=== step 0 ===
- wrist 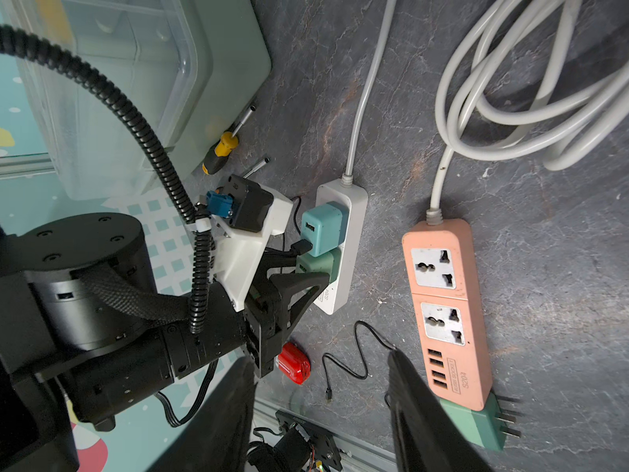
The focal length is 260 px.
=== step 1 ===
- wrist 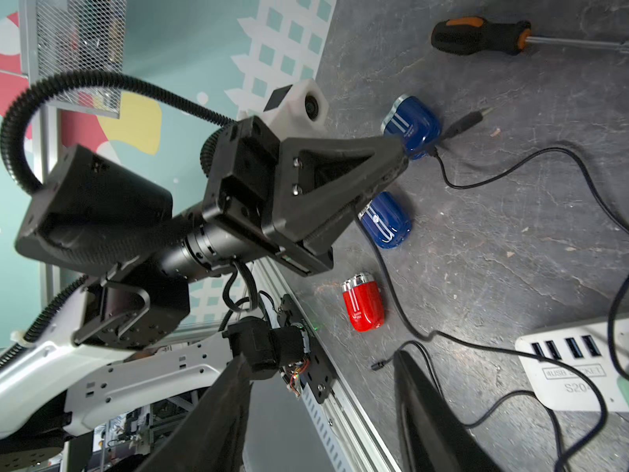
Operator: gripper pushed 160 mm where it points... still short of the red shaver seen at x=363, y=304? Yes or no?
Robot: yes
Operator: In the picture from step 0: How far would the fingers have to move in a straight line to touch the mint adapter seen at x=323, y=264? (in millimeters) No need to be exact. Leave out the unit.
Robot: 194
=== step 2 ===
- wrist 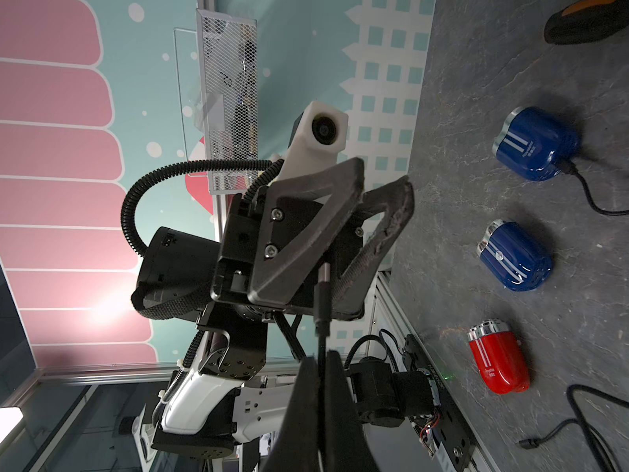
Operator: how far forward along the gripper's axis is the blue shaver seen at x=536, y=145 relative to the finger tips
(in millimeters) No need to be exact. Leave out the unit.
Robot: 196
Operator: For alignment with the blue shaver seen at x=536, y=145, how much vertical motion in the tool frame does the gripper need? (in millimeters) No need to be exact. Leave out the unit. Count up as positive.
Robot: +42
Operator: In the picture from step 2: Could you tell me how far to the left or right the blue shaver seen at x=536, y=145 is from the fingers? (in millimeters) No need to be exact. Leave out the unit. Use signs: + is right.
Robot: +205
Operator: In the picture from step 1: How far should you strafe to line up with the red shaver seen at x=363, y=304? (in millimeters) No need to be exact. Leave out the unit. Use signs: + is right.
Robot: +58
